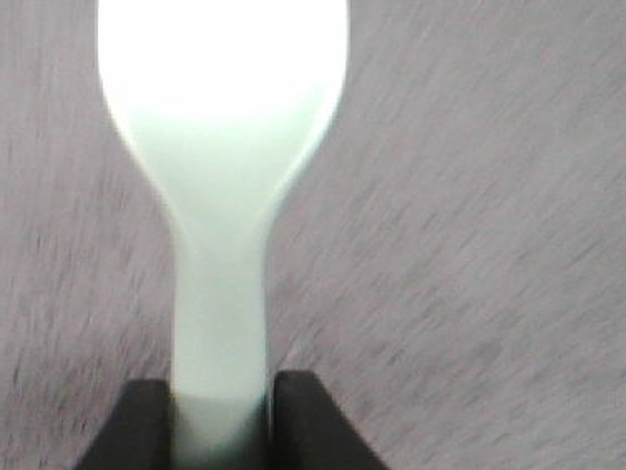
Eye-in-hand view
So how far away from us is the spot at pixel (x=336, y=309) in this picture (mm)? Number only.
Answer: 368
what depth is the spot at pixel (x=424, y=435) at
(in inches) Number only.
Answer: 14.1
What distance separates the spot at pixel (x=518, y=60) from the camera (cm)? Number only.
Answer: 43.0
